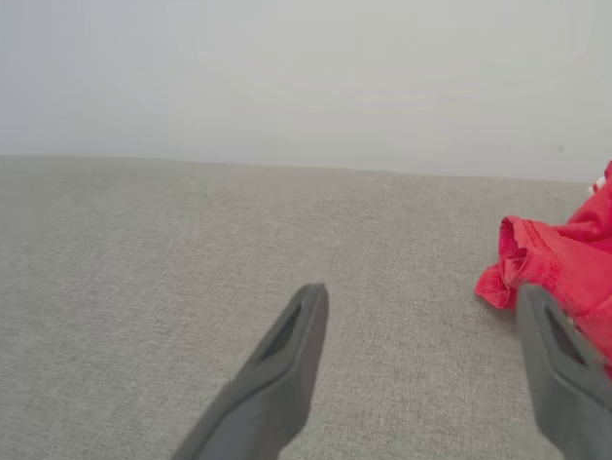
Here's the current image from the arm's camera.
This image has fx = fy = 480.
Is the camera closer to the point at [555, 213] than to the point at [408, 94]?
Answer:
Yes.
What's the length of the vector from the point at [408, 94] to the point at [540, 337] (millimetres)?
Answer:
565
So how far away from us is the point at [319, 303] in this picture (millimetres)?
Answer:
101
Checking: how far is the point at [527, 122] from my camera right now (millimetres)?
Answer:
570
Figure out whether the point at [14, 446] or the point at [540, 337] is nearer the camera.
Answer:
point at [540, 337]
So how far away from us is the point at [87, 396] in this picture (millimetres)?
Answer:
268
